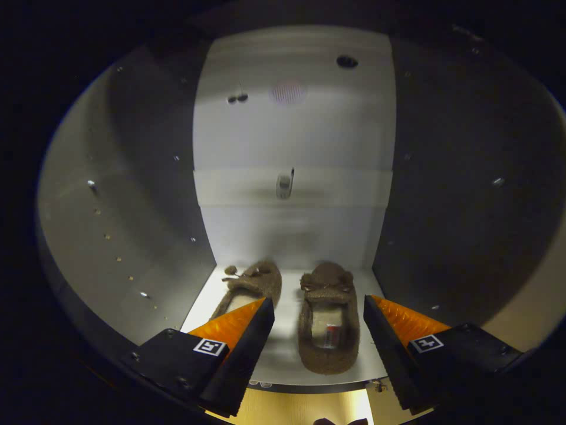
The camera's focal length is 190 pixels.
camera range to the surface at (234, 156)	289 mm
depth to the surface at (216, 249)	390 mm
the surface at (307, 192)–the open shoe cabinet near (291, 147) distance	83 mm
